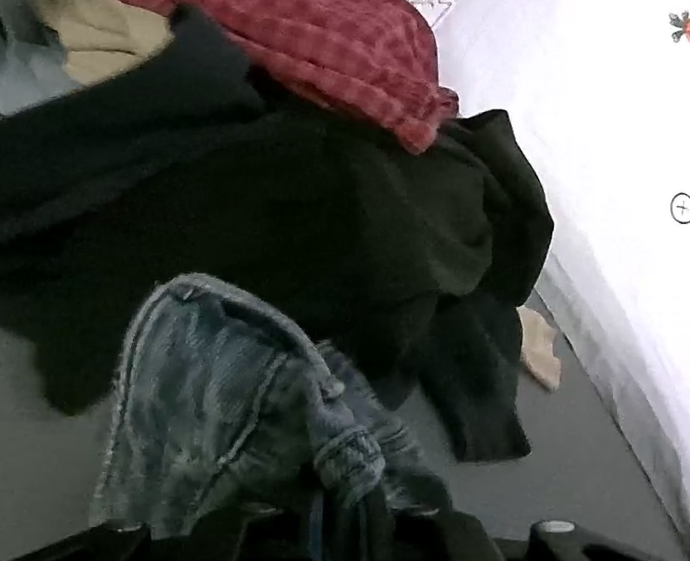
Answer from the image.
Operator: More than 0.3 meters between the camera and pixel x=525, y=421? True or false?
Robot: true
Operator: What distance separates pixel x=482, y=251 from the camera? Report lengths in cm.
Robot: 39.5
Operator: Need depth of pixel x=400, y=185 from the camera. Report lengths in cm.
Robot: 35.8
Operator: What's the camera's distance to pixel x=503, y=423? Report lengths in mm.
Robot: 464
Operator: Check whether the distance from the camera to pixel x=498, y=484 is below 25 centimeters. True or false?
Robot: false
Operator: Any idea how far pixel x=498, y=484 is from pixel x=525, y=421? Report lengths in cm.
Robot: 8.5
